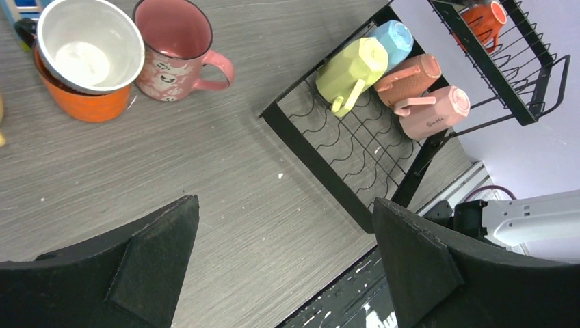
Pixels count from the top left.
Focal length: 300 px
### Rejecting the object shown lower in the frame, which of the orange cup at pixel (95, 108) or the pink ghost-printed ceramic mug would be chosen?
the pink ghost-printed ceramic mug

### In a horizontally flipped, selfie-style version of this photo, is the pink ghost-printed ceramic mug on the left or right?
right

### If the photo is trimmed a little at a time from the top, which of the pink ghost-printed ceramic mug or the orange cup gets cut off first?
the pink ghost-printed ceramic mug

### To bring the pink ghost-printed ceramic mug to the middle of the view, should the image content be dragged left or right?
right

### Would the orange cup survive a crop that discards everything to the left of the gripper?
no

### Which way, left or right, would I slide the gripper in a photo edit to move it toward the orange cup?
left

